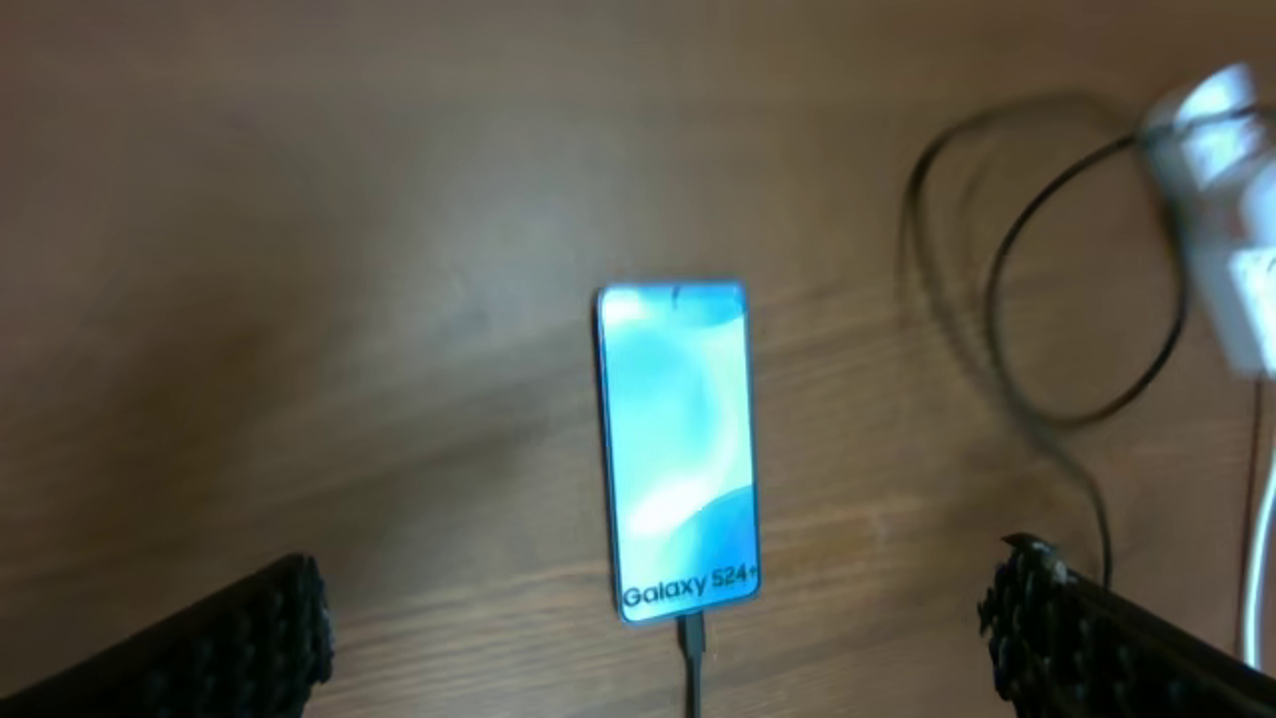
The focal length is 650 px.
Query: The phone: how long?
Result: 15.7 cm
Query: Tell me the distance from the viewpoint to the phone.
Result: 30.3 cm
